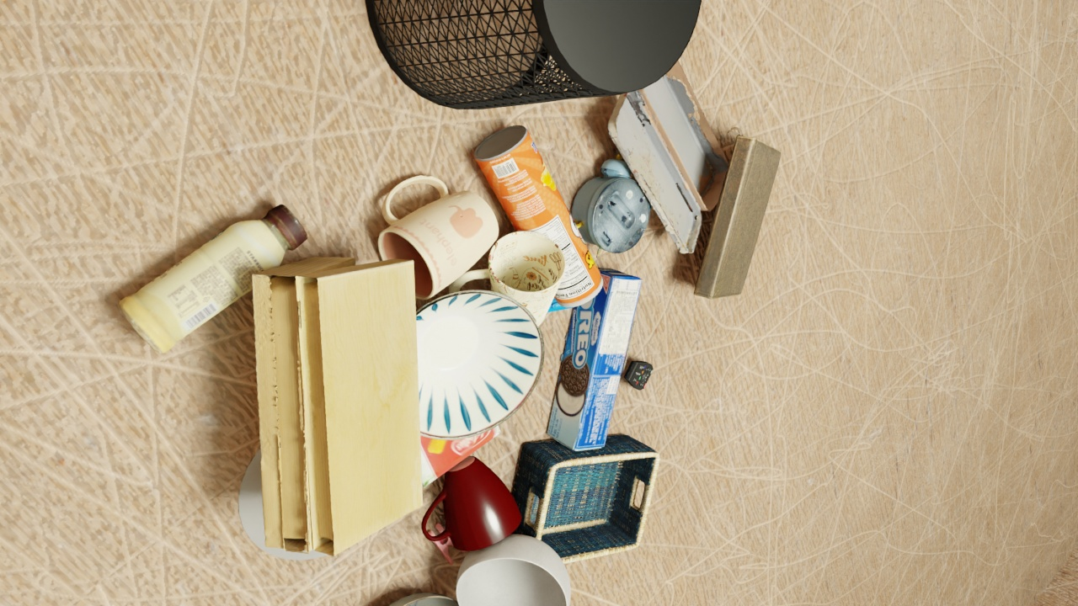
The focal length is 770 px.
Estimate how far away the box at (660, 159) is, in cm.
94.0
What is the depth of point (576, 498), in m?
0.977
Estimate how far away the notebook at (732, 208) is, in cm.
101.5
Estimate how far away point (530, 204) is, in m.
0.830
